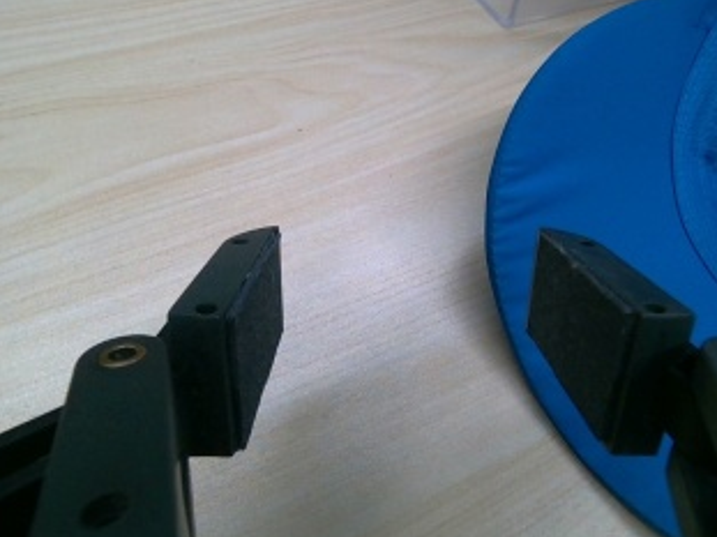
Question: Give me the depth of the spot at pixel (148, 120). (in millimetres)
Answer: 171

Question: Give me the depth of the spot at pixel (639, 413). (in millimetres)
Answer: 75

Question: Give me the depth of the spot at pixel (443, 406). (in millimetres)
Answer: 124

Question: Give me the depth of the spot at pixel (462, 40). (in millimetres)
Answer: 202

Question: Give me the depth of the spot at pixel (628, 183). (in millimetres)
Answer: 151

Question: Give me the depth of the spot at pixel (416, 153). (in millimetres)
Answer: 169

